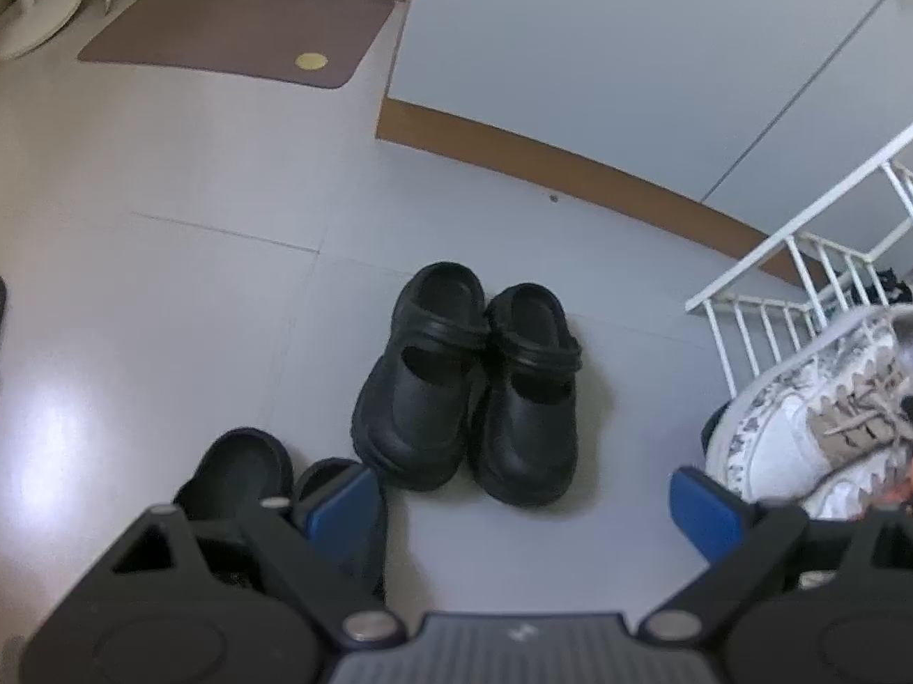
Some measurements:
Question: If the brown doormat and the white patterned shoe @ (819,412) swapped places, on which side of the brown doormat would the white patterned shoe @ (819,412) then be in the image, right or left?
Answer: left

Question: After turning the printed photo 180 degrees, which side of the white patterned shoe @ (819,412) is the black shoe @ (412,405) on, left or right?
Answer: right

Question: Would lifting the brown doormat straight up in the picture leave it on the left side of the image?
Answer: yes

